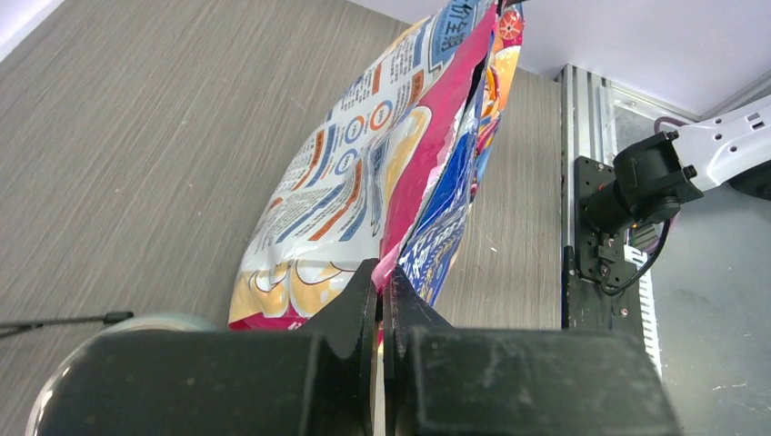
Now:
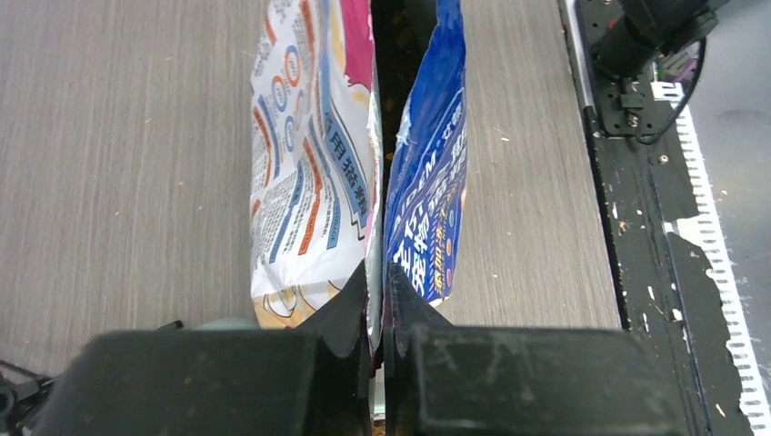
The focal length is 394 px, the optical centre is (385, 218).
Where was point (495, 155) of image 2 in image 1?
[481, 260]
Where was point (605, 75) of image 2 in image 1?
[588, 225]
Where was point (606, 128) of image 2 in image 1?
[581, 269]
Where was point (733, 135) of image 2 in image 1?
[683, 312]
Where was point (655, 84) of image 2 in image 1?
[626, 246]
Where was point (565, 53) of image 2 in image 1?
[560, 197]
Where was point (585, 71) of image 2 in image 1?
[573, 217]
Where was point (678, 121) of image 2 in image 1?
[641, 284]
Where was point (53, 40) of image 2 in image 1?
[131, 30]
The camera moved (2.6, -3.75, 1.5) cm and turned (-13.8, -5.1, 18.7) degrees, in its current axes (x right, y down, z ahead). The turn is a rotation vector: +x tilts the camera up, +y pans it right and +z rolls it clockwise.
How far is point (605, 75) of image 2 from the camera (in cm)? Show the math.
Same point in image 1: (588, 225)
Lens distortion: small
Corrected for the turn = (588, 225) rotated by (13.8, 5.1, -18.7) degrees = (619, 49)
Parallax in y = 49 - 75 = -26 px
Pixels from centre = 49 - 218 = -169 px
Depth = (focal length * move down - pixels from centre * move ahead) / parallax = (394 * (-3.75) - (-169) * 1.5) / (-26) = (-1477.5 - (-253.5)) / (-26) = -1224 / (-26) = 47.1 cm
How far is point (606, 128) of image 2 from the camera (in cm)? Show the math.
Same point in image 1: (581, 269)
Lens distortion: small
Corrected for the turn = (581, 269) rotated by (13.8, 5.1, -18.7) degrees = (621, 99)
Parallax in y = 99 - 128 = -29 px
Pixels from centre = 99 - 218 = -119 px
Depth = (focal length * move down - pixels from centre * move ahead) / parallax = (394 * (-3.75) - (-119) * 1.5) / (-29) = (-1477.5 - (-178.5)) / (-29) = -1299 / (-29) = 44.8 cm
